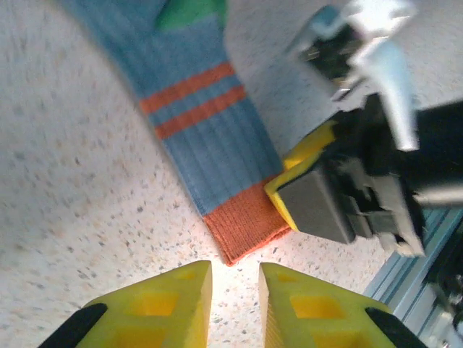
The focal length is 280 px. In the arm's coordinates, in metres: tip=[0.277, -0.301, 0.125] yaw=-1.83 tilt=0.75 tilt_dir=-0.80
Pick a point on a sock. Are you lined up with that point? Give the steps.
Sock: pixel (177, 69)
Where the gripper would land if it went straight down: (166, 246)
Gap right in the image: about 0.000 m
Gap up in the image: about 0.121 m
Image right, in the arm's axes = (cos(yaw), sin(yaw)) = (cos(-1.83), sin(-1.83)) = (-0.256, -0.967)
Image up, in the arm's axes = (-sin(yaw), cos(yaw)) = (0.967, -0.256)
Move = gap right * image right + gap up * image up = 0.000 * (-0.256, -0.967) + 0.121 * (0.967, -0.256) = (0.117, -0.031) m
Goal = tip + move = (0.277, -0.301) + (0.117, -0.031) = (0.394, -0.332) m
Distance to move = sqrt(0.117^2 + (-0.031)^2) = 0.121 m
Lined up (within 0.02 m)? 0.121 >= 0.02, so no
